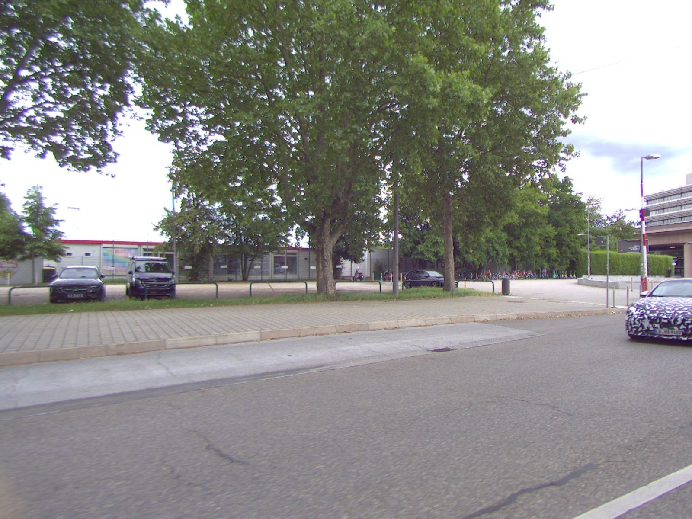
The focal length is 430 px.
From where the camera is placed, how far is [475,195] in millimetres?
25551

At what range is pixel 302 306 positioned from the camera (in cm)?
1381

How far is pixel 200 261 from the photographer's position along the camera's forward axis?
1484 inches

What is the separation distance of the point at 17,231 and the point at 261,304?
25016mm

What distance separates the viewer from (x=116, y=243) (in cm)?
3758

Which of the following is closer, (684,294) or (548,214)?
(684,294)

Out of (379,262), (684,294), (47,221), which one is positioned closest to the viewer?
(684,294)

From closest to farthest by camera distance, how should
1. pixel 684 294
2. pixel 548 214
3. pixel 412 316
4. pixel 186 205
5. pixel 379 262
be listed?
pixel 684 294, pixel 412 316, pixel 186 205, pixel 379 262, pixel 548 214

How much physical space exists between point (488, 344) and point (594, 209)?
8104 centimetres

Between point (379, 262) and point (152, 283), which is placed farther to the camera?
point (379, 262)

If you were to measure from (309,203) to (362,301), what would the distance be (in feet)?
15.0

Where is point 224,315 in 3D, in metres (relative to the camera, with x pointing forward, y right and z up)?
(11.63, -3.26, -1.44)

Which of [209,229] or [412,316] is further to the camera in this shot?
[209,229]

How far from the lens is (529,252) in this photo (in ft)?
183

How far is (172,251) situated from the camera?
1572 inches

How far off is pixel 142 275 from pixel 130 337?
1239cm

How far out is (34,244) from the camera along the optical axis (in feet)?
99.1

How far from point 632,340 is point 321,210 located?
47.2 ft

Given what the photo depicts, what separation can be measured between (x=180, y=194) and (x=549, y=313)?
3297 cm

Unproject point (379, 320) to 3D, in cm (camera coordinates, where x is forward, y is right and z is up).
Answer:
(1158, 93, -160)

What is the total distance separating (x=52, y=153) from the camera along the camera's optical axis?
15.6 m

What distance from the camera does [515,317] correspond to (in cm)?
1354

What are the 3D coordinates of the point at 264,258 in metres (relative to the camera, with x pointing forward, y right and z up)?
(43.95, -8.34, 0.10)
